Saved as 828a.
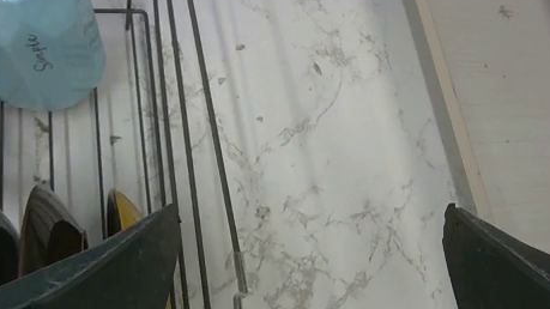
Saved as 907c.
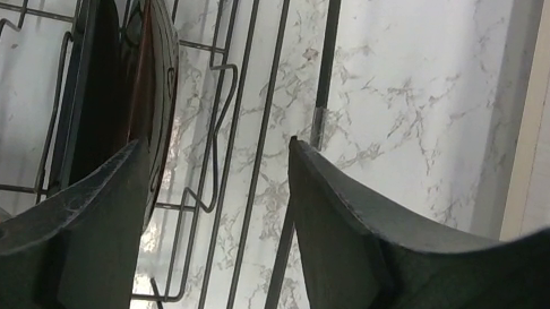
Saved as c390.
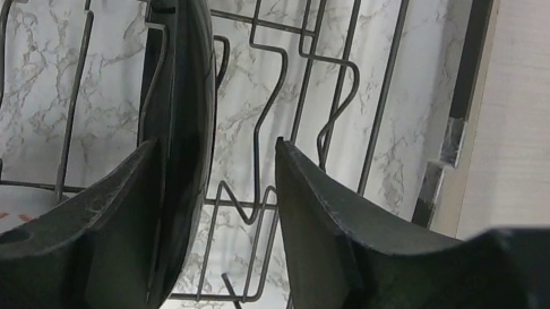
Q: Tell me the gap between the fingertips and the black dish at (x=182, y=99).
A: About 28 mm.
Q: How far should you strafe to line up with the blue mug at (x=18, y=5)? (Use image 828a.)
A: Left 150 mm.
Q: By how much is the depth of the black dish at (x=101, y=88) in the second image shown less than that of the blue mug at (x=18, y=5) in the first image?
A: 67 mm.
